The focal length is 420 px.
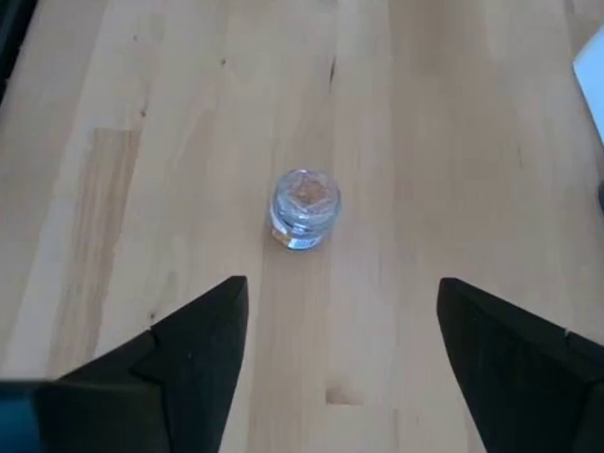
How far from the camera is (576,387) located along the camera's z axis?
5.9 cm

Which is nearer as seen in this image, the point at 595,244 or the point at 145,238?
the point at 145,238

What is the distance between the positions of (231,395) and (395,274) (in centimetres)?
22.1

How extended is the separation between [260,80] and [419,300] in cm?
20.7

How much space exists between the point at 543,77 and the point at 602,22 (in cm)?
11.7

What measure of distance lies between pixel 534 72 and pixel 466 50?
0.224 ft

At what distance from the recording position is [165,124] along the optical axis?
1.008 ft

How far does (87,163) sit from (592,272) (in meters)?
0.38

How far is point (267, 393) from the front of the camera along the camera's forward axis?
25.9 cm

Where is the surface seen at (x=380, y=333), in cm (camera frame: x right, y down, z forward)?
(5.3, 7.2, 28.3)

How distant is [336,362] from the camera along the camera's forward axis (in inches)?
10.71

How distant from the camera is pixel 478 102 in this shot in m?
0.36

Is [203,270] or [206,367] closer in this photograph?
[206,367]

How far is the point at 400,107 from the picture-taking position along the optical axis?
0.35 meters

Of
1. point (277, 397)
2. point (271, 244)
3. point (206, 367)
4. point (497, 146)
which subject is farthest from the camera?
point (497, 146)

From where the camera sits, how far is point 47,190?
278 millimetres

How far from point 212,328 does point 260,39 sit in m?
0.32

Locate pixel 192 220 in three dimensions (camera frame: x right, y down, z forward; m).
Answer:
(-0.074, -0.004, 0.287)

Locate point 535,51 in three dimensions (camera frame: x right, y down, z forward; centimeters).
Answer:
(22.3, -16.7, 39.6)

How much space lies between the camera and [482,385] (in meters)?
0.09

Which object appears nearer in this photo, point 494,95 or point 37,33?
point 37,33

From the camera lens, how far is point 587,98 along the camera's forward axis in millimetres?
381

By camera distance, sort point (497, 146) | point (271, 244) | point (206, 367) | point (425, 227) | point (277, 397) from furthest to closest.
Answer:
point (497, 146) → point (425, 227) → point (271, 244) → point (277, 397) → point (206, 367)
